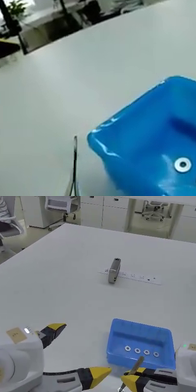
Input: What's the range from the camera to the spot at pixel <60, 56>? Roughly is fine.
Output: 540 millimeters
Input: What's the range from the camera to the spot at pixel <93, 28>? Roughly is fine.
Output: 727 millimeters
Input: What's the range from the camera to the spot at pixel <25, 183>? Roughly is fine.
Output: 199 millimeters
